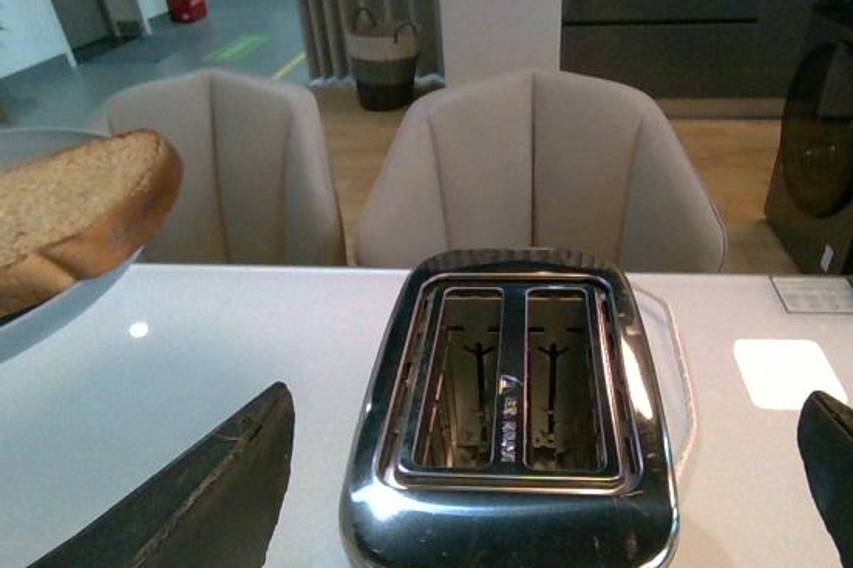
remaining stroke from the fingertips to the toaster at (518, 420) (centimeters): 15.0
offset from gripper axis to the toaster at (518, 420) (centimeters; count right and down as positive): [0.3, 14.6]
